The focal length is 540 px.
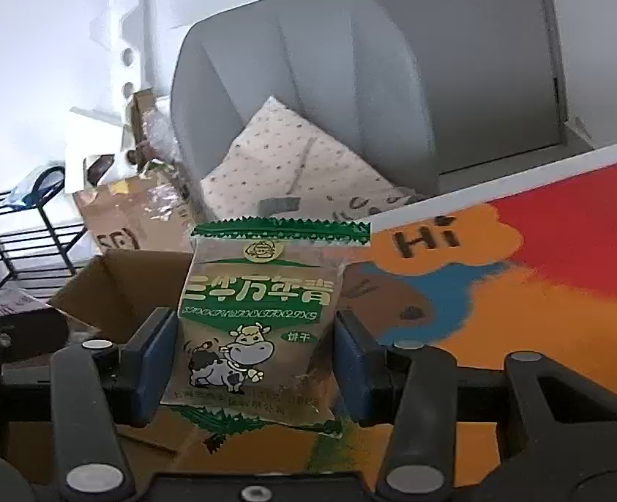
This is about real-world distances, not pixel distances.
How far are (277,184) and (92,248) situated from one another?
1.358 metres

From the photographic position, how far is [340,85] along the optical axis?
99.4cm

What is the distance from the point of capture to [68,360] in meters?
0.089

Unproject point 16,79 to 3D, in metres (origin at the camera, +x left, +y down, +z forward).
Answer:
(1.087, -0.624, 1.762)

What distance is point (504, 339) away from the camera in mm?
332

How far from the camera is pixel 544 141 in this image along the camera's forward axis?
1959 mm

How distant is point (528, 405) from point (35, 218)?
2.238 m

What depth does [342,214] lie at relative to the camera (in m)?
0.913

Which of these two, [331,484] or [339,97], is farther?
[339,97]

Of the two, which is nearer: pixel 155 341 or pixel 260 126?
pixel 155 341

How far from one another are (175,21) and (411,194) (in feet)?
3.837

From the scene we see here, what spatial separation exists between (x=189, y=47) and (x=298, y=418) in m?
0.985

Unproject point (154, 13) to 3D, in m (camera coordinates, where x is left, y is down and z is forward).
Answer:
(0.515, -0.797, 1.672)

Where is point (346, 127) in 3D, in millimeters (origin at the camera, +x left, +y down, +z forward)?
(-74, -231, 1016)

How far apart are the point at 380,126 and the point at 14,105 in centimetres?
153.5

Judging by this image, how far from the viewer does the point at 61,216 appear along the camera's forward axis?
6.281 ft

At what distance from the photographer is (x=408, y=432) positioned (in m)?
0.072

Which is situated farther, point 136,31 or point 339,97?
point 136,31

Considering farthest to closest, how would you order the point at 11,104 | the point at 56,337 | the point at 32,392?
the point at 11,104, the point at 56,337, the point at 32,392

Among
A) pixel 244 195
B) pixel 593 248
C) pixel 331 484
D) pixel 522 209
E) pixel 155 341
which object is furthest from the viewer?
pixel 244 195

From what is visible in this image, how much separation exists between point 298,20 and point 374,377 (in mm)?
998

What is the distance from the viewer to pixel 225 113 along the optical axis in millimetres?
1002

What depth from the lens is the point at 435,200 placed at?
1.638 feet
